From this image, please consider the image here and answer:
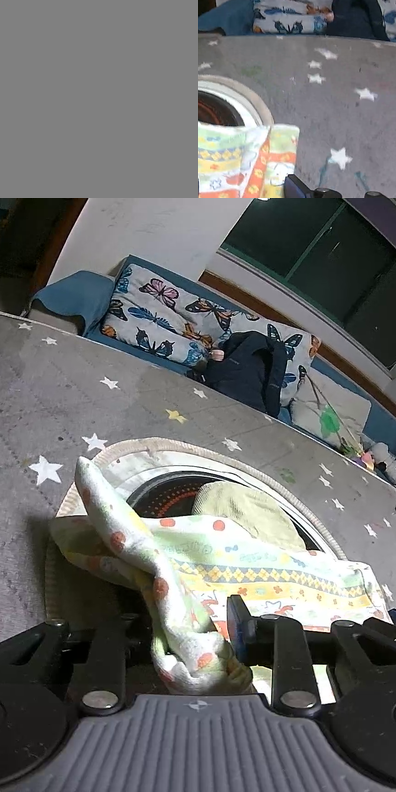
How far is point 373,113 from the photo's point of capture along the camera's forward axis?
25.9 centimetres

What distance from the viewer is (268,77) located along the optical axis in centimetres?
32.2

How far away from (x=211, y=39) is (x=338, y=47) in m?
0.267

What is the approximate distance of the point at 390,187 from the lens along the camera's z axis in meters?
0.174

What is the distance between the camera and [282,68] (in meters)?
0.344

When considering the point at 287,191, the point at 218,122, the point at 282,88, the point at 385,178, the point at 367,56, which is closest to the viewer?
the point at 287,191

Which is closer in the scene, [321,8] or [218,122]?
[218,122]

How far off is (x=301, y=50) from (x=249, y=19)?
1.290 meters

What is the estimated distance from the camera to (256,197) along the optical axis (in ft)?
0.472

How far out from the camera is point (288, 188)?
12.4 centimetres

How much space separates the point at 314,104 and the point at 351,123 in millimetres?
50

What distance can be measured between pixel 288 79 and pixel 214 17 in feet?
3.628

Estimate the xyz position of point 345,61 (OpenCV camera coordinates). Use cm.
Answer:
(8.1, -6.1, 37.5)

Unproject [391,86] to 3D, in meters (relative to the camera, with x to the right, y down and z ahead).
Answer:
(0.137, -0.020, 0.314)

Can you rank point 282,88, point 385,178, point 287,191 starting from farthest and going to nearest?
point 282,88 → point 385,178 → point 287,191

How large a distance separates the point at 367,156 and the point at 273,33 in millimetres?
1422

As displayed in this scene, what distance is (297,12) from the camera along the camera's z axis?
157.6 cm

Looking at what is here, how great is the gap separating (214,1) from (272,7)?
0.667 meters

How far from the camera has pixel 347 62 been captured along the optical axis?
0.374m

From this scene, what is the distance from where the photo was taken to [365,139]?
0.223m

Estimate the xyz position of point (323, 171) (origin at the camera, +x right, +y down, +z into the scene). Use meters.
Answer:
(0.024, 0.059, 0.187)

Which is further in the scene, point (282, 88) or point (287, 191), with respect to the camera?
point (282, 88)

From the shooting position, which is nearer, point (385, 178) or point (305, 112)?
point (385, 178)
